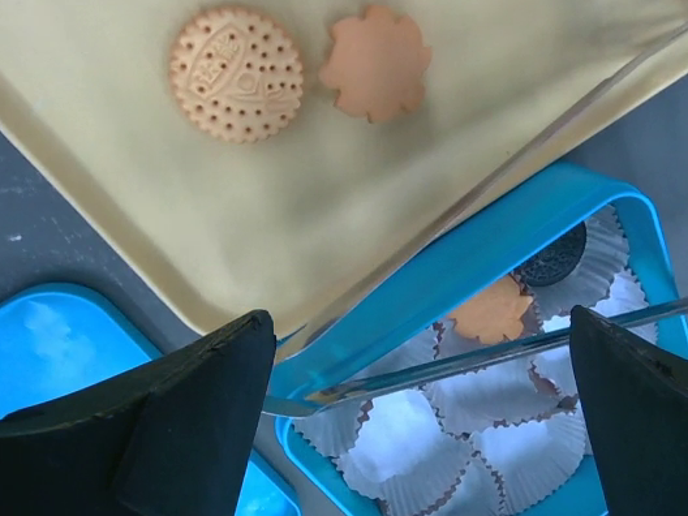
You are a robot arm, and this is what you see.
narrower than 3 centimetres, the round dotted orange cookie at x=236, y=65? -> no
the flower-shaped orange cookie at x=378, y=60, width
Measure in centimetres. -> I'd put it at 3.6 centimetres.
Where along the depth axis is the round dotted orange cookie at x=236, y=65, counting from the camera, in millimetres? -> That's 184 millimetres.
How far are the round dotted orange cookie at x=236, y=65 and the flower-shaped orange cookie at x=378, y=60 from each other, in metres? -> Estimated: 0.053 metres.
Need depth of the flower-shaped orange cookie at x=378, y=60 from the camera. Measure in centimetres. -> 19.7 centimetres.
